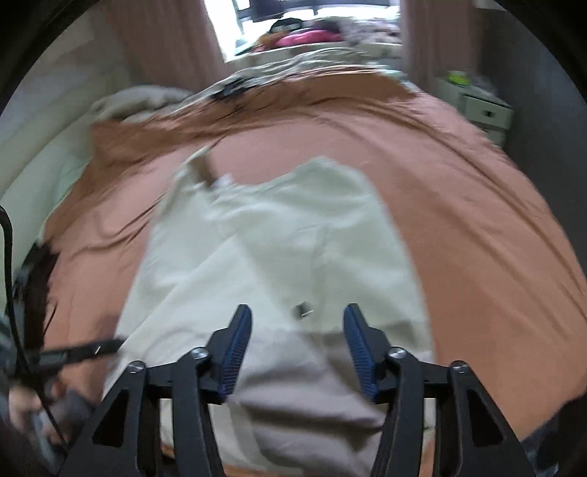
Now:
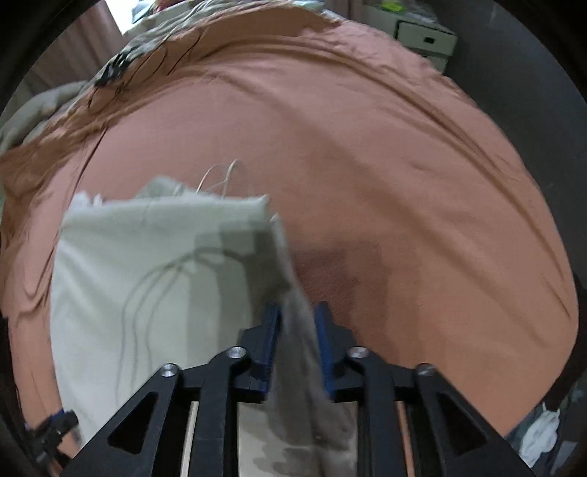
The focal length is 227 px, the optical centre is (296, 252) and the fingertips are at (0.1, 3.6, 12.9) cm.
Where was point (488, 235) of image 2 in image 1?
[515, 245]
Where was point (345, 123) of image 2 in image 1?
[422, 169]
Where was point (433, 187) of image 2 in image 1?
[478, 211]
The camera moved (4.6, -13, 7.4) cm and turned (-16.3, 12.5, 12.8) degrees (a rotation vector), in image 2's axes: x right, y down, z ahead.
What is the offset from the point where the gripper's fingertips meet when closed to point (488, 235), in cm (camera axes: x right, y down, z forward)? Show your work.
Match in image 1: (515, 245)
Lens distortion: too large to triangulate
Depth ≈ 20.0 cm
Right of the camera ≈ 23.2 cm
Down from the camera ≈ -2.0 cm
Offset = (right, down, depth) - fingertips = (23.2, -2.0, 20.0) - (0.1, 3.6, 12.9) = (23.1, -5.6, 7.1) cm
If I closed now, would that point be between the fingertips? no
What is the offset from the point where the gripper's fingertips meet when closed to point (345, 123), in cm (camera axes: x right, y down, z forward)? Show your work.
Match in image 1: (422, 169)
Lens distortion: too large to triangulate
Depth ≈ 26.0 cm
Right of the camera ≈ 6.5 cm
Down from the camera ≈ -16.9 cm
Offset = (right, down, depth) - fingertips = (6.5, -16.9, 26.0) - (0.1, 3.6, 12.9) = (6.4, -20.5, 13.1) cm
If I closed now, would that point be between the fingertips? no
